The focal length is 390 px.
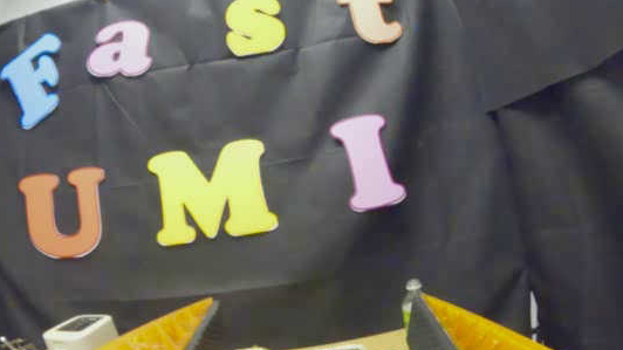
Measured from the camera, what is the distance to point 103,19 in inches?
43.99

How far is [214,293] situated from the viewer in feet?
3.371

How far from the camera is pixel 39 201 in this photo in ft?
3.171

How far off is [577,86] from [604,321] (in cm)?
66.6

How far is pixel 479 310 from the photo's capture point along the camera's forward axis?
102.0 centimetres

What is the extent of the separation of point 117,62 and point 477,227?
4.290 ft

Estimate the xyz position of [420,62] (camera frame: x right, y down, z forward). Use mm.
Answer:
(360, -414, 1145)

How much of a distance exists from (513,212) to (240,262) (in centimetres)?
84.5

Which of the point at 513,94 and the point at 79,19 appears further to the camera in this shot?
the point at 79,19

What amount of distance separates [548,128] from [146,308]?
50.23 inches

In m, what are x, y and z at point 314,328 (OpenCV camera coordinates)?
(0.009, 0.514, 1.029)

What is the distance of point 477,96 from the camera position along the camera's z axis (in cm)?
111.6

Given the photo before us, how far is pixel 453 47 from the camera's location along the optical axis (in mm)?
1148

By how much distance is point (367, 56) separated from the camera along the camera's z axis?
45.61 inches

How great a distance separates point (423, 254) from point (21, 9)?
7.268 ft

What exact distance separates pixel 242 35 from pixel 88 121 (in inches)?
23.96

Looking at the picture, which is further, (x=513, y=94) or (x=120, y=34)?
(x=120, y=34)

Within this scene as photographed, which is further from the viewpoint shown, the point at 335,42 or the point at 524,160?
the point at 335,42

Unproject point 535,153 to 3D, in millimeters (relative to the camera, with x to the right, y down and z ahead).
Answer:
(619, -59, 908)

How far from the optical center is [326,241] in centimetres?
107.1

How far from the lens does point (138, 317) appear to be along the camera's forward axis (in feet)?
3.206
